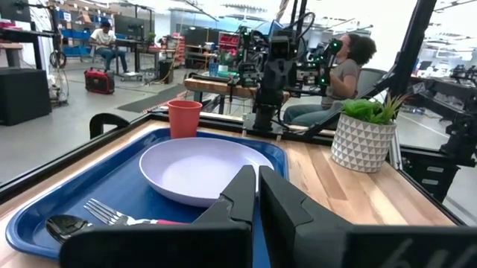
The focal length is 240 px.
Question: The cup at (184,109) within 90 centimetres of the fingers' ends?
Answer: Yes.

Question: Would lining up on the fork at (109,216) mean heading right?
Answer: No.

Question: How far must you still advance to be level with the spoon at (65,225) in cm? Number only.
Answer: 13.7

Question: what's the side-to-side gap from the fingers to the spoon at (65,225)
(in cm) Number only. Count left as positive.
Answer: 22.2

Question: Say how far the tool tip is from the plate at (189,166). (in cm) Number only.
Answer: 39.3

